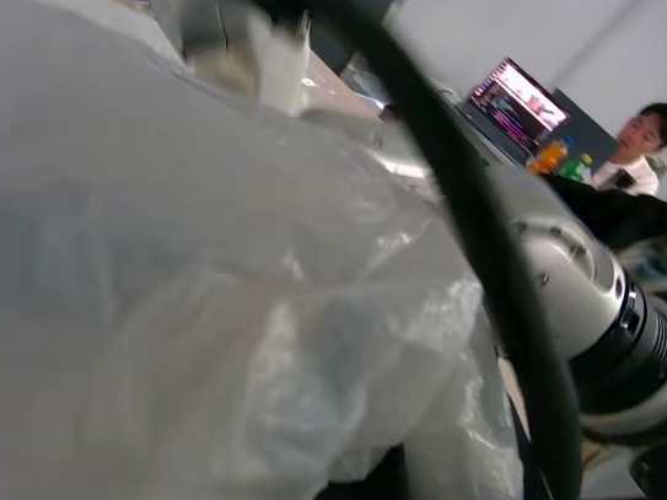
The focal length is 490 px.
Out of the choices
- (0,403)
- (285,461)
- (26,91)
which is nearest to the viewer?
(285,461)

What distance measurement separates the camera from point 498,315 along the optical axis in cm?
9.3

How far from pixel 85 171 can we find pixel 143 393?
7.5 cm

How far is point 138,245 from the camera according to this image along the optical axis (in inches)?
4.39

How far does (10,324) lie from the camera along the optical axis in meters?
0.111

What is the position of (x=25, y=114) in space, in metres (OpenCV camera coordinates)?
(-0.100, -0.044, 0.154)

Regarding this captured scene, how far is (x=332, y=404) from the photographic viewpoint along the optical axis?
0.240 ft

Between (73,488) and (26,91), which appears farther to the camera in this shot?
(26,91)

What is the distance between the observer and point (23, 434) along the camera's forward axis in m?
0.093

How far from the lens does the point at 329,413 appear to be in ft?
0.240

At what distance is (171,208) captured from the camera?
0.118 metres

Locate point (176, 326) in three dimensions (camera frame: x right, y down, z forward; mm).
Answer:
(-30, 15, 93)

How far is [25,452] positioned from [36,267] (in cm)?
4.6

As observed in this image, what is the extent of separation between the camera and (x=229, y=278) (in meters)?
0.096

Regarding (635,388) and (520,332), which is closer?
(520,332)

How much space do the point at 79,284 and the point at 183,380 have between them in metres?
0.045

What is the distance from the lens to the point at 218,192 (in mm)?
120

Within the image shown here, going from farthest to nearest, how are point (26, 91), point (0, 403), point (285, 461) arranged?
point (26, 91) > point (0, 403) > point (285, 461)

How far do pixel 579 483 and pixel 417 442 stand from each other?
3.2cm

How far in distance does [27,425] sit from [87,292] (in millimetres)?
30

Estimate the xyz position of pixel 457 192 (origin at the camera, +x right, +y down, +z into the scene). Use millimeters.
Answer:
(25, -12, 99)

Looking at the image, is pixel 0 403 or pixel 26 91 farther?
pixel 26 91
